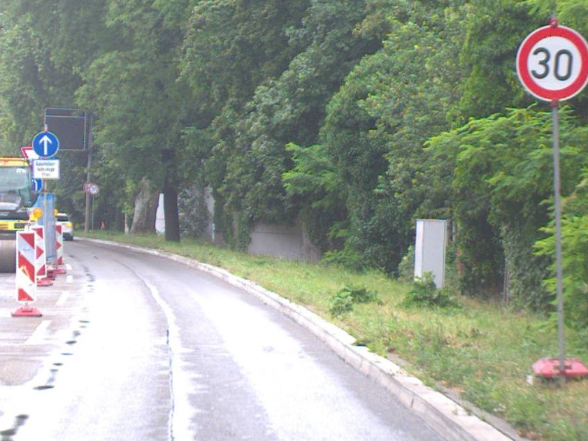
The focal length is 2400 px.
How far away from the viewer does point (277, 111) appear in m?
66.0

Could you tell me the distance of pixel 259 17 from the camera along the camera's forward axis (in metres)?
70.1

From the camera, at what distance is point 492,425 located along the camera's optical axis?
1605cm

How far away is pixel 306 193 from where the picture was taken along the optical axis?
219 ft

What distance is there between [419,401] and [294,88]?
46.2 metres

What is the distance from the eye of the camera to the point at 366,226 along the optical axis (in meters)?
61.6

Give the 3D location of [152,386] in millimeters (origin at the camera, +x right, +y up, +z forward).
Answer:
(-1227, -1427, 20663)

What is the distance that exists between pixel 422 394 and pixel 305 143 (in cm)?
4520

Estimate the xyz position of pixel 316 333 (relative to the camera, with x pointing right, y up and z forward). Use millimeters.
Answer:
(286, -1419, 30235)

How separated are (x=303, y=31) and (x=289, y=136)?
547cm

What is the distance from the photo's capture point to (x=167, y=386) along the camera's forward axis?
67.8 feet

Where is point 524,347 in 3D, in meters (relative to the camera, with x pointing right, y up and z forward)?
(2.21, -1.22, 23.08)

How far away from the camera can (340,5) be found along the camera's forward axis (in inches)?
2538

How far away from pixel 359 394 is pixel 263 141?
51344mm

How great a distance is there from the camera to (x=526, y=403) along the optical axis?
56.4ft

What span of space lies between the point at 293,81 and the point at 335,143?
23.6ft

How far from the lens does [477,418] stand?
54.1 ft
